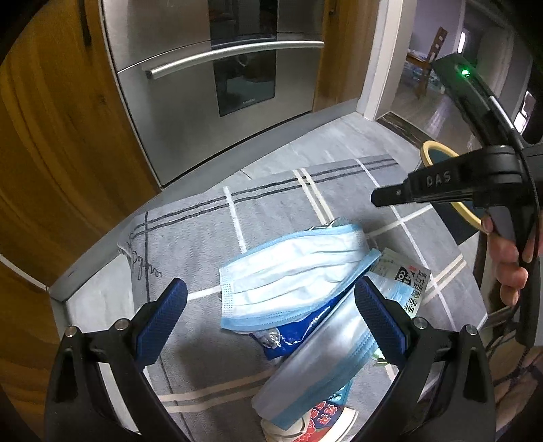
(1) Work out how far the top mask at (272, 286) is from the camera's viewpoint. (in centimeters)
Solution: 21.1 cm
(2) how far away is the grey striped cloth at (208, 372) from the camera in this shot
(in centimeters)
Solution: 17.5 cm
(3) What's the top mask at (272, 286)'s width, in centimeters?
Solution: 8.5 cm
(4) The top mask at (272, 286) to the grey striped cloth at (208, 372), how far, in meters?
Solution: 0.121 m
